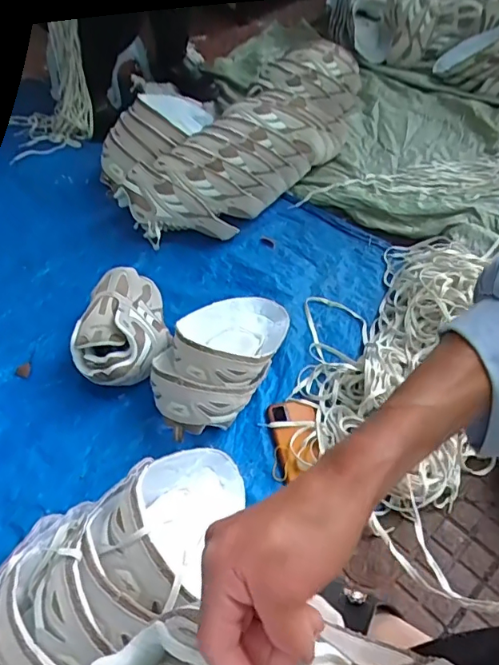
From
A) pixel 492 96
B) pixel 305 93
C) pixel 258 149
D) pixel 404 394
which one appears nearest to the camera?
pixel 404 394

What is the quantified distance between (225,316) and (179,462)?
12.42 inches

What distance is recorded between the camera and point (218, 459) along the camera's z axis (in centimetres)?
74.6

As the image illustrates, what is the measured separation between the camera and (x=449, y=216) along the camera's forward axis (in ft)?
3.586

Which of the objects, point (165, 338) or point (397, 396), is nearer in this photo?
point (397, 396)

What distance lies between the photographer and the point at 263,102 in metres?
1.132

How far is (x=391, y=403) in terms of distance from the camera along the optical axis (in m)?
0.277

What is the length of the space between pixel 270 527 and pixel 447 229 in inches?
38.38

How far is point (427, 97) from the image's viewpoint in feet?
4.797

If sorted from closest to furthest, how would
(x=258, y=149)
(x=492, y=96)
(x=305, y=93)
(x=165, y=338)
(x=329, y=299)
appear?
(x=165, y=338) → (x=329, y=299) → (x=258, y=149) → (x=305, y=93) → (x=492, y=96)

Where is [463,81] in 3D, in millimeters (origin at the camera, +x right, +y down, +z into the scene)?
(575, -676, 1382)

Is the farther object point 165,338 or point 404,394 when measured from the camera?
point 165,338

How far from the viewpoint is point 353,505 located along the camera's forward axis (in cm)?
24.1

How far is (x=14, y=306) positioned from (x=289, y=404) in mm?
585

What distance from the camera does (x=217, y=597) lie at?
23.0cm

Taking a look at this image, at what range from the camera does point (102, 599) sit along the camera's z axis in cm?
52.7

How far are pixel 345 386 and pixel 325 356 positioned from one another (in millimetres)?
82

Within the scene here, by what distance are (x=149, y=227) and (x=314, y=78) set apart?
58.4 cm

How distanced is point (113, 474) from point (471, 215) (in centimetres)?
86.1

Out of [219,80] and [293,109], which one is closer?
[293,109]

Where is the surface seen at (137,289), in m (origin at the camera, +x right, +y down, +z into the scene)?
(-0.208, -0.080, 0.957)

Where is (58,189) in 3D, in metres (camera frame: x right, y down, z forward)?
(-0.463, -0.346, 1.247)

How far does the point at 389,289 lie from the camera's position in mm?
1009
